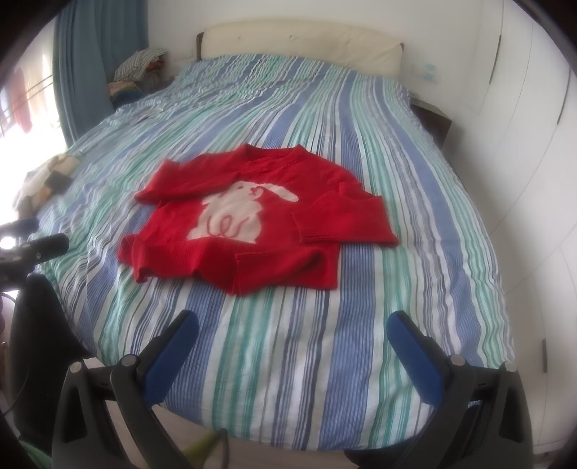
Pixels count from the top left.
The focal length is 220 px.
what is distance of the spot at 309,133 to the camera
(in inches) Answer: ~22.1 in.
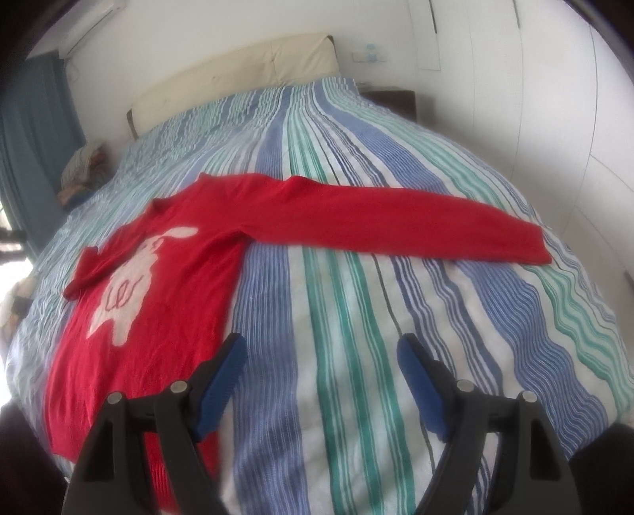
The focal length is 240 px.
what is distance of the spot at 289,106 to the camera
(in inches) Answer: ~40.5 in.
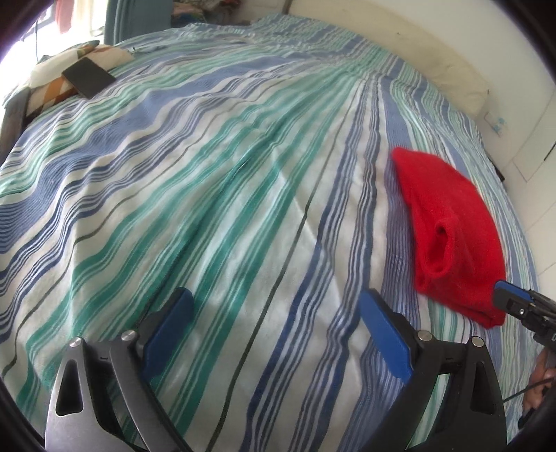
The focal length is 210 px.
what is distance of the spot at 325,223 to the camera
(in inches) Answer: ~6.3 in.
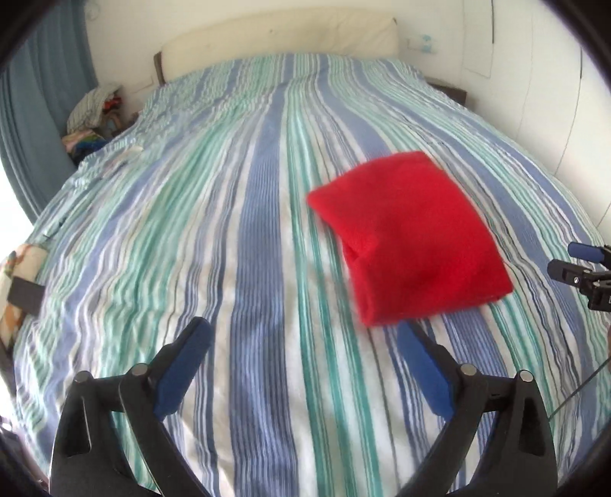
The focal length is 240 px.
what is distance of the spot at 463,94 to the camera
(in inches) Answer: ~40.3 in.
